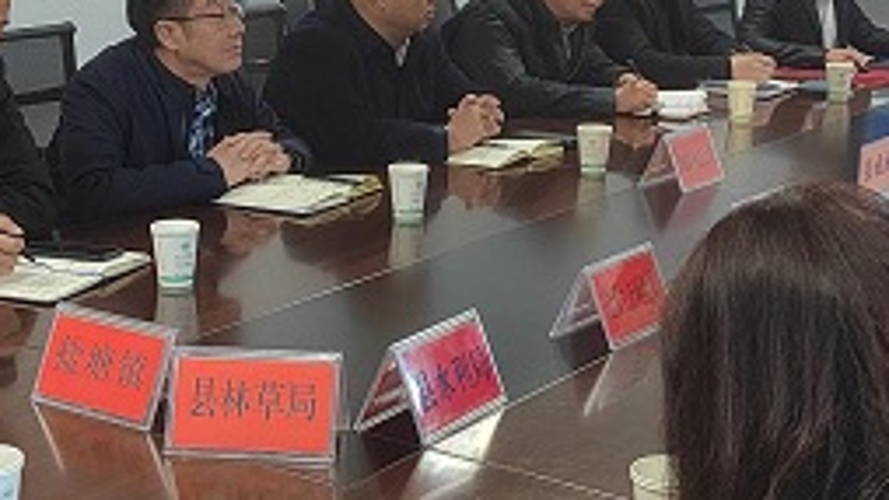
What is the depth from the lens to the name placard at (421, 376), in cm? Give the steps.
Edge pixels: (354, 429), (497, 364)
Real size parallel to the image plane ≈ 19.4 cm
Size in the image = √((497 - 354)² + (429 - 364)²) = 157 px
Focal length ≈ 1650 px
Distance from the camera = focal length · real size / size in the image = 1650 · 19.4 / 157 = 203.9 cm
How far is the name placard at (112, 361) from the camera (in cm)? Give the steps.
Edge pixels: (40, 353), (167, 383)
Real size parallel to the image plane ≈ 16.2 cm
Size in the image = √((167 - 40)² + (383 - 353)²) = 130 px
Distance from the camera = focal length · real size / size in the image = 1650 · 16.2 / 130 = 205.6 cm
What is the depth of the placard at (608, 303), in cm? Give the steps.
Edge pixels: (562, 305), (663, 305)
Real size parallel to the image plane ≈ 15.0 cm
Size in the image = 663 - 562 = 101 px
Distance from the camera = focal length · real size / size in the image = 1650 · 15.0 / 101 = 245.0 cm
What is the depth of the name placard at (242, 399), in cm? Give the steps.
Edge pixels: (167, 401), (341, 410)
Real size parallel to the image plane ≈ 20.4 cm
Size in the image = √((341 - 167)² + (410 - 401)²) = 174 px
Distance from the camera = focal length · real size / size in the image = 1650 · 20.4 / 174 = 193.4 cm
